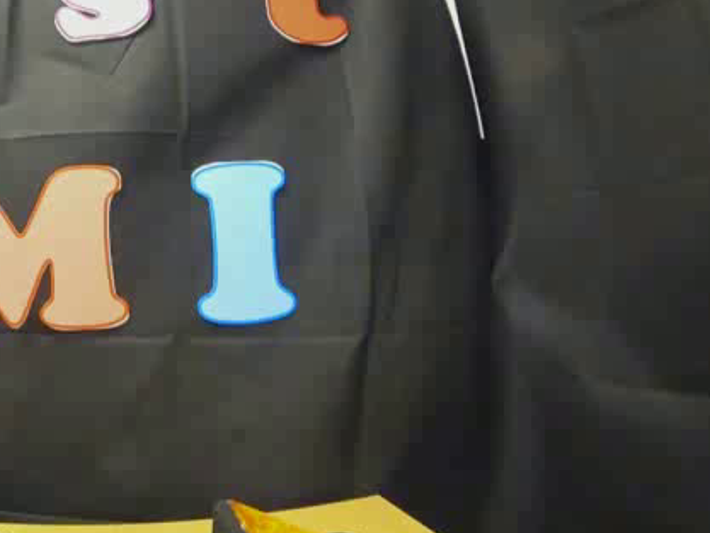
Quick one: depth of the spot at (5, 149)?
79.3 cm

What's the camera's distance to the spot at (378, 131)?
101.2 cm

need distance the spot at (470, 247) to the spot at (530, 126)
29.3 cm

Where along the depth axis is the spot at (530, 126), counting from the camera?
104.3 cm

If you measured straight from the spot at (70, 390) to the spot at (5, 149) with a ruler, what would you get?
48.3 cm

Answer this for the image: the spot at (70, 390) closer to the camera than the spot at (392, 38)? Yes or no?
Yes

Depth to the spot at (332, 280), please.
93.9 cm

